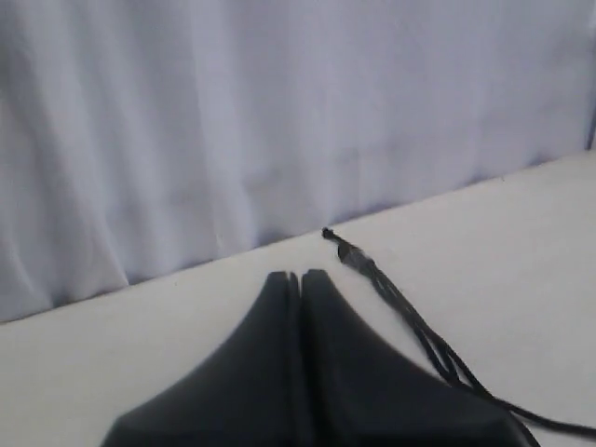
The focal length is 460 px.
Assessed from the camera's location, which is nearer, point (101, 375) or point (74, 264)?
point (101, 375)

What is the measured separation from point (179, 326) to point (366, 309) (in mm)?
237

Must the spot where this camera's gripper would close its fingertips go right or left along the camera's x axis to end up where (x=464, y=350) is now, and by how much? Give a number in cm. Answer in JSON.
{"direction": "right", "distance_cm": 18.5}

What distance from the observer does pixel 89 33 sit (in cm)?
52.3

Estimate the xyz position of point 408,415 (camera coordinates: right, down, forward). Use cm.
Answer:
(1.3, 2.5, 5.5)

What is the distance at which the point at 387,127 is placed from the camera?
0.759 meters

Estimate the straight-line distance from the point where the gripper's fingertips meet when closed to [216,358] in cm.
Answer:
4.6

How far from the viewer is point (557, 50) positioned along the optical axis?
2.780 feet

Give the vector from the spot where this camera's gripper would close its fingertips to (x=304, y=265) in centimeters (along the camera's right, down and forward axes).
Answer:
(1.0, 6.2, 56.2)

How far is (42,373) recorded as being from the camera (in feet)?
1.712

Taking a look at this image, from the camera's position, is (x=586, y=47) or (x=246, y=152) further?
(x=586, y=47)

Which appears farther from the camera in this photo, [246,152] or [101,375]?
[246,152]

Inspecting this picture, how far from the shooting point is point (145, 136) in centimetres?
59.5

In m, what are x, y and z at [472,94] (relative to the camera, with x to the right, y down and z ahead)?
(0.307, -0.189, 0.805)

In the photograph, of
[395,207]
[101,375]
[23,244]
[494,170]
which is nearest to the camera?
[101,375]

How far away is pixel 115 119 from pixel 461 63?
0.550 m

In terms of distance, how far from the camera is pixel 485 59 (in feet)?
2.573

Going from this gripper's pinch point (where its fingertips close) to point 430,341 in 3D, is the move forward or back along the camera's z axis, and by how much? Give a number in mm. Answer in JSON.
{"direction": "forward", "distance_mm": 407}

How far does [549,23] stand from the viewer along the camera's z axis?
81.2 cm

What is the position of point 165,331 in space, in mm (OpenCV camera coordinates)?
(-163, 160, 571)

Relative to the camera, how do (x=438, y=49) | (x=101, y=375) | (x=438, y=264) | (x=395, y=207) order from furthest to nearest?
(x=395, y=207) → (x=438, y=49) → (x=438, y=264) → (x=101, y=375)

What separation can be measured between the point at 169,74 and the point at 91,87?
0.091m

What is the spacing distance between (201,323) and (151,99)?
0.952 feet

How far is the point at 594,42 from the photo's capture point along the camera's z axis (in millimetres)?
882

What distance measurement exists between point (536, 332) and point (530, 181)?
0.447 meters

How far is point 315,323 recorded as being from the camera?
8.8 centimetres

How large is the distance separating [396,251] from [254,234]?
0.222 metres
